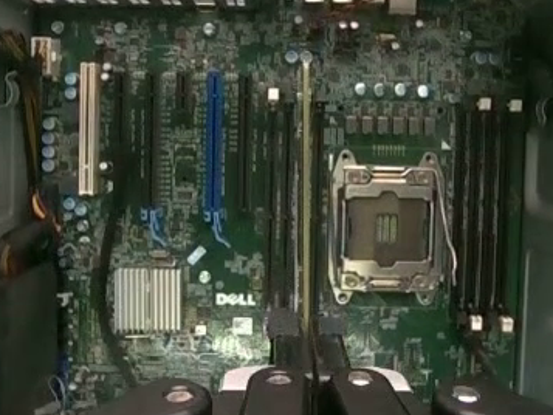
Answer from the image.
estimated depth of the surface at (250, 101):
39.9 cm.
the small silver heatsink located at (149, 298) distance from viewpoint:
41.2 cm.
the socket located at (386, 226) depth estimate:
40.9 cm.
the surface at (256, 294) camera depth:
41.7 cm.
closer one (the surface at (228, 404), the surface at (3, 44)):
The surface at (228, 404).
depth to the surface at (361, 192):
40.3 cm.
